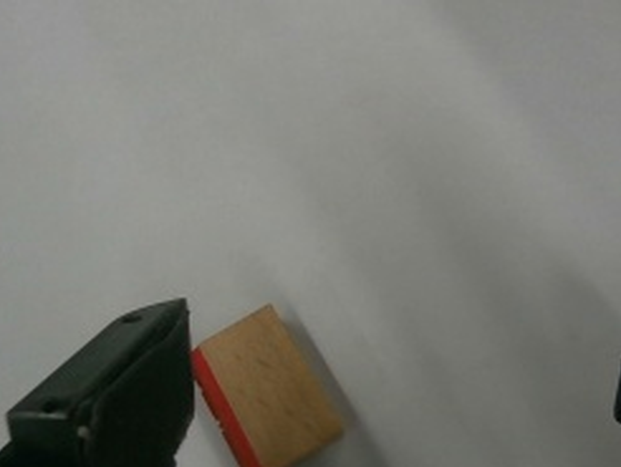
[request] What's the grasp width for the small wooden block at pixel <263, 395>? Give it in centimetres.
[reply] 2.5 centimetres
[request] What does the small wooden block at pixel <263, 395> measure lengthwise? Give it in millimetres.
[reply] 35 millimetres
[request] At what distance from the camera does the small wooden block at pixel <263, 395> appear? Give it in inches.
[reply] 5.0 inches
